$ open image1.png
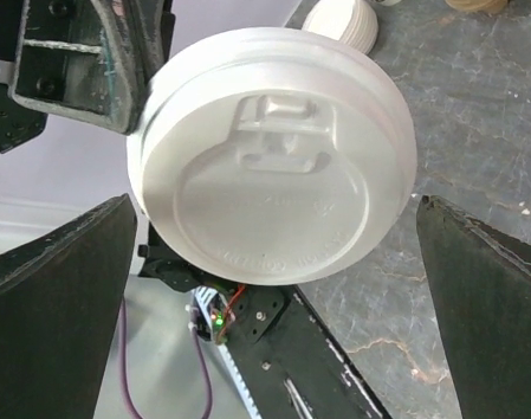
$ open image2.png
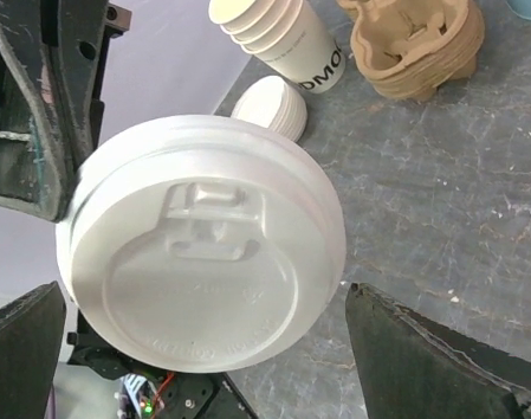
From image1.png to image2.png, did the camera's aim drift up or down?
Up.
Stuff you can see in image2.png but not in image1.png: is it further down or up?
Up.
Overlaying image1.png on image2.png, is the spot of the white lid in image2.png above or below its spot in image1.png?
Below.
